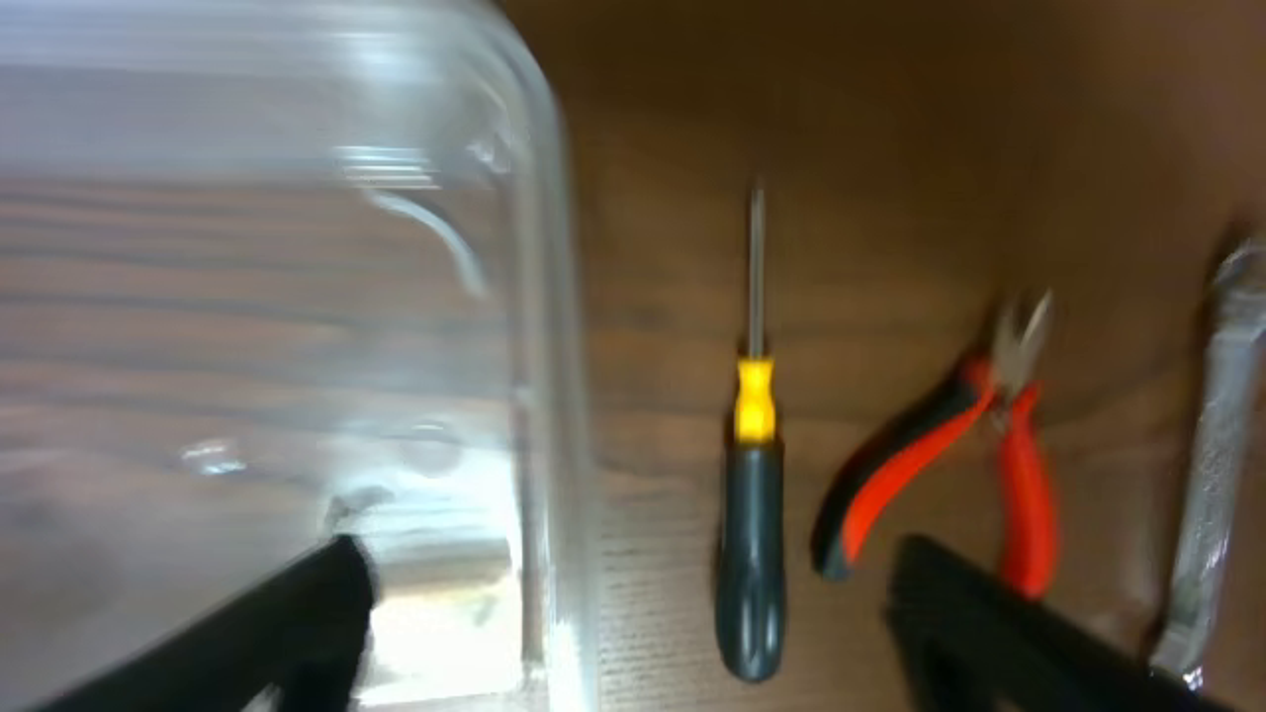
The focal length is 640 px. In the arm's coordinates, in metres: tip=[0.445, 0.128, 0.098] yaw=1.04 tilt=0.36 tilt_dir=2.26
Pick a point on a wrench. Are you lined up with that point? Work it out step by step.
Wrench: pixel (1233, 355)
Spot straight below the gripper: (585, 437)
Error right in the picture ≈ 0.223 m
Error up in the picture ≈ 0.024 m
Picture right, in the arm's axes = (cos(yaw), sin(yaw)) = (cos(1.04), sin(1.04)) = (0.506, 0.862)
Picture up, in the arm's axes = (-sin(yaw), cos(yaw)) = (-0.862, 0.506)
Move = error right × picture right + error up × picture up = 0.223 × (0.506, 0.862) + 0.024 × (-0.862, 0.506) = (0.092, 0.204) m
Goal = tip + move = (0.445, 0.128) + (0.092, 0.204) = (0.537, 0.332) m
Length of the move = √(0.092² + 0.204²) = 0.224 m
Lined up (within 0.02 m)? 0.224 ≥ 0.02, so no
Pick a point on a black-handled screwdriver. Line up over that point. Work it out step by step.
Black-handled screwdriver: pixel (748, 566)
Spot straight below the gripper: (585, 437)
Error right in the picture ≈ 0.047 m
Error up in the picture ≈ -0.037 m
Picture right, in the arm's axes = (cos(yaw), sin(yaw)) = (cos(1.04), sin(1.04)) = (0.506, 0.862)
Picture up, in the arm's axes = (-sin(yaw), cos(yaw)) = (-0.862, 0.506)
Move = error right × picture right + error up × picture up = 0.047 × (0.506, 0.862) + (-0.037) × (-0.862, 0.506) = (0.056, 0.022) m
Goal = tip + move = (0.445, 0.128) + (0.056, 0.022) = (0.501, 0.150) m
Length of the move = √(0.056² + 0.022²) = 0.060 m
Already lined up (within 0.02 m)? 0.060 ≥ 0.02, so no
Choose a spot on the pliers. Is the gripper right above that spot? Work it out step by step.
Pliers: pixel (986, 386)
Spot straight below the gripper: (585, 437)
Error right in the picture ≈ 0.124 m
Error up in the picture ≈ 0.016 m
Picture right, in the arm's axes = (cos(yaw), sin(yaw)) = (cos(1.04), sin(1.04)) = (0.506, 0.862)
Picture up, in the arm's axes = (-sin(yaw), cos(yaw)) = (-0.862, 0.506)
Move = error right × picture right + error up × picture up = 0.124 × (0.506, 0.862) + 0.016 × (-0.862, 0.506) = (0.049, 0.115) m
Goal = tip + move = (0.445, 0.128) + (0.049, 0.115) = (0.494, 0.243) m
Length of the move = √(0.049² + 0.115²) = 0.125 m
Lined up (within 0.02 m)? 0.125 ≥ 0.02, so no
